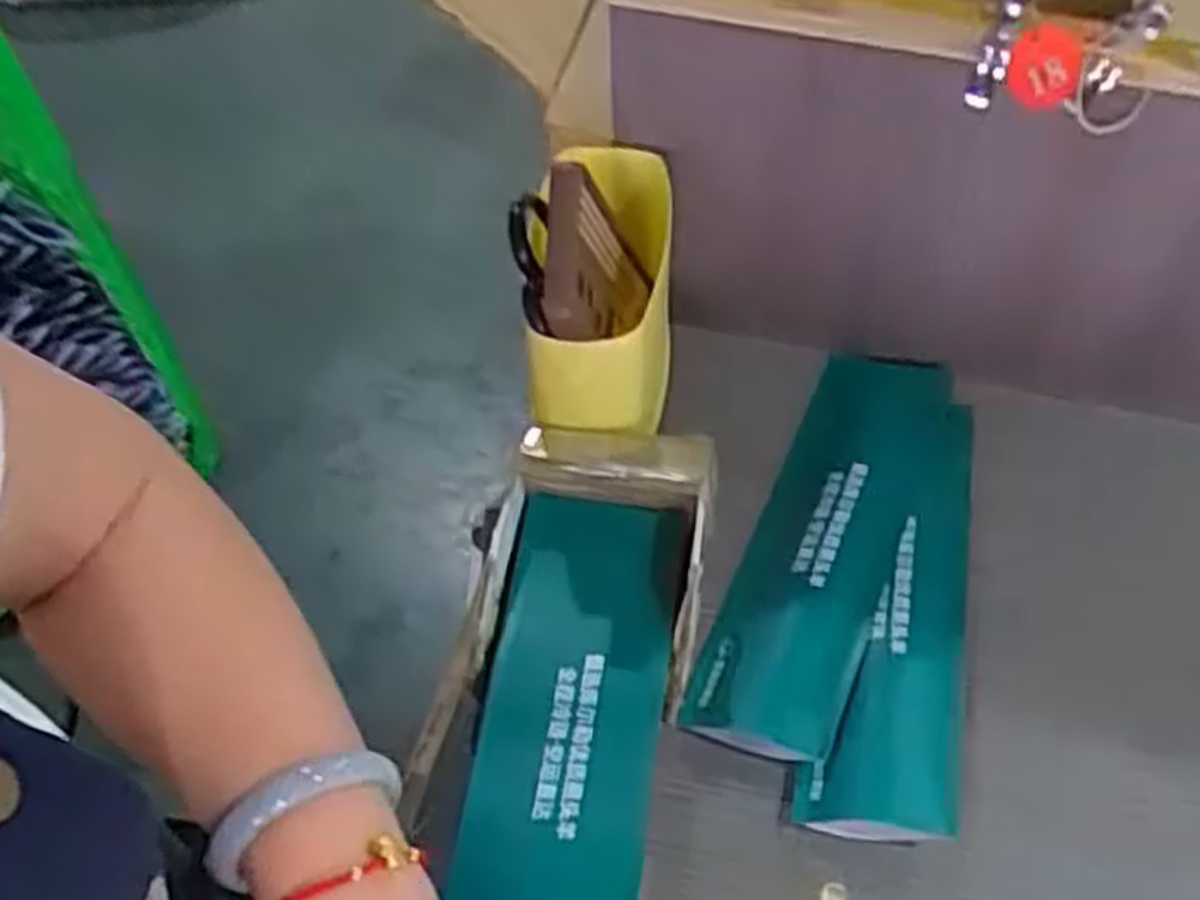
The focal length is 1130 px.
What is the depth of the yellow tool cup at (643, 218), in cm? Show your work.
Endpoints: (603, 146), (599, 435)
Actual size ≈ 15.5 cm
Apparent size = sqrt((603 - 599)^2 + (435 - 146)^2) = 289 px
Depth = focal length * actual size / apparent size = 1130 * 15.5 / 289 = 60.6 cm
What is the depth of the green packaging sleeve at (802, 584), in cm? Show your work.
Endpoints: (886, 360), (745, 751)
Actual size ≈ 22.6 cm
Apparent size = sqrt((886 - 745)^2 + (751 - 360)^2) = 416 px
Depth = focal length * actual size / apparent size = 1130 * 22.6 / 416 = 61.4 cm
